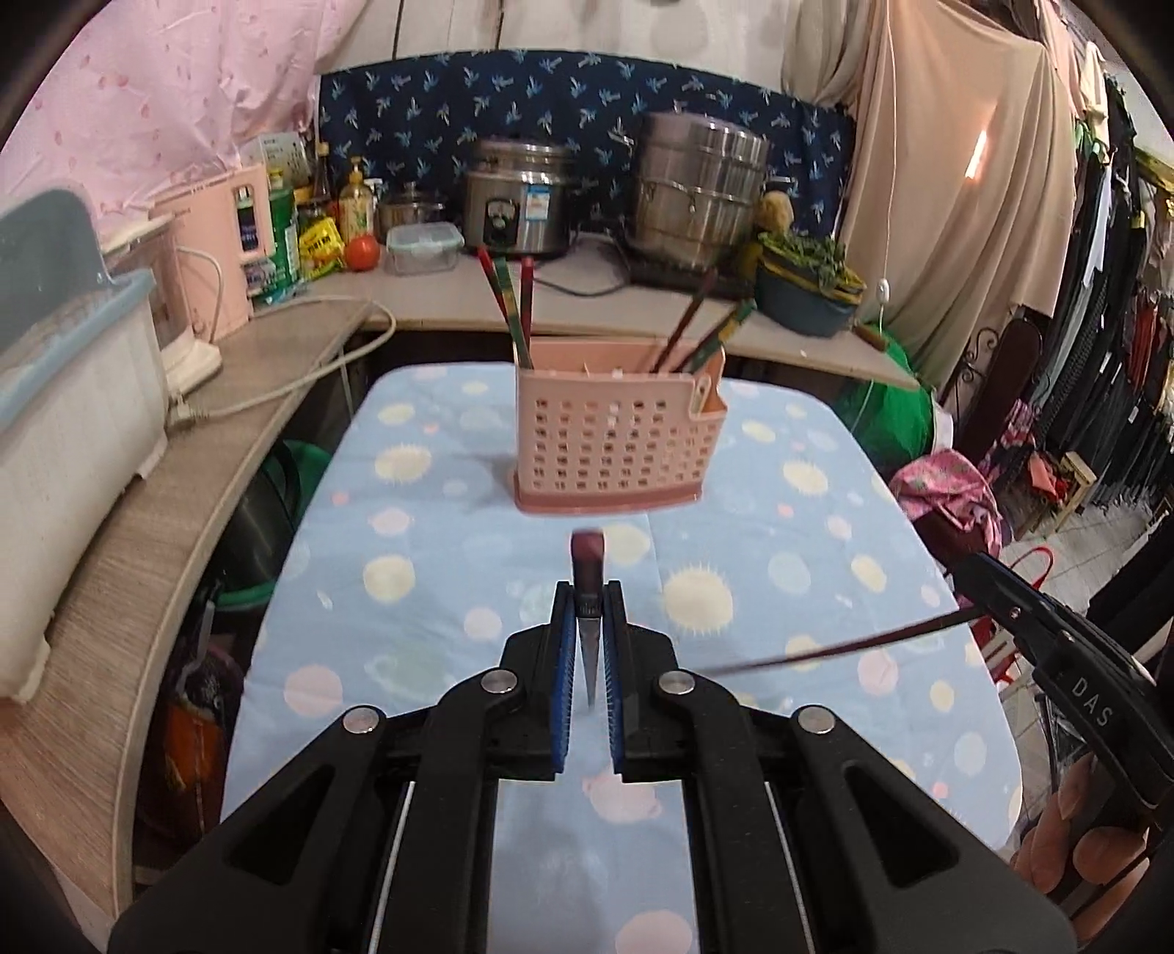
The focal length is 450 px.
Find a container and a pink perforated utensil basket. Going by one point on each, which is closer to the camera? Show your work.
Container: pixel (425, 246), depth ~ 72.0 cm
Pink perforated utensil basket: pixel (609, 435), depth ~ 37.2 cm
Comparison: 37.2 < 72.0
Closer to the camera: pink perforated utensil basket
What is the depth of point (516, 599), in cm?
34.4
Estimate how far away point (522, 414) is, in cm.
34.9
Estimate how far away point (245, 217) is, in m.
0.448
